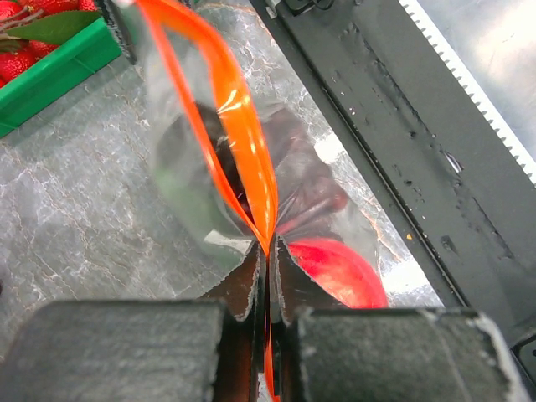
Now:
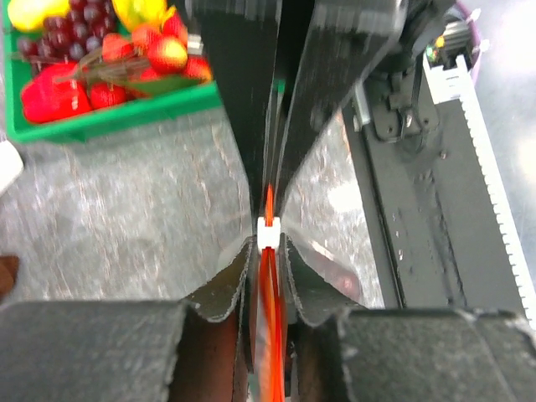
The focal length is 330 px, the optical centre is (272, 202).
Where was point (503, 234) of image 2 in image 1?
[440, 54]
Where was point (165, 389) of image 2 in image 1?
on the gripper
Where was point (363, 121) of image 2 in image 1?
[275, 4]
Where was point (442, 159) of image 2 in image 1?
[358, 5]
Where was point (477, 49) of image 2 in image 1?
out of view
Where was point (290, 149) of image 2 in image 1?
moved
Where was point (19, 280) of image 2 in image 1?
[4, 283]
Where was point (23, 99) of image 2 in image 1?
out of view
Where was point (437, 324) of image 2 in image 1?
on the gripper
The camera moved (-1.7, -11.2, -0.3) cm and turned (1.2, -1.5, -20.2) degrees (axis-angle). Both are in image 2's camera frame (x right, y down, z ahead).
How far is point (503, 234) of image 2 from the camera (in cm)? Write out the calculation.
In image 1: (440, 54)
Lens distortion: small
Corrected for the turn = (440, 54) rotated by (-1.2, 1.5, 20.2) degrees = (490, 129)
Disparity in y = 129 - 234 = -105 px
Pixels from centre = 129 - 202 = -73 px
Depth = (focal length * move down - pixels from centre * move ahead) / disparity = (330 * (-11.2) - (-73) * (-0.3)) / (-105) = (-3696 - 21.9) / (-105) = -3717.9 / (-105) = 35.4 cm
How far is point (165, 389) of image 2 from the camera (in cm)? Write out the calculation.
In image 1: it moves with the camera, so can't triangulate
Depth by eye ≈ 3.4 cm
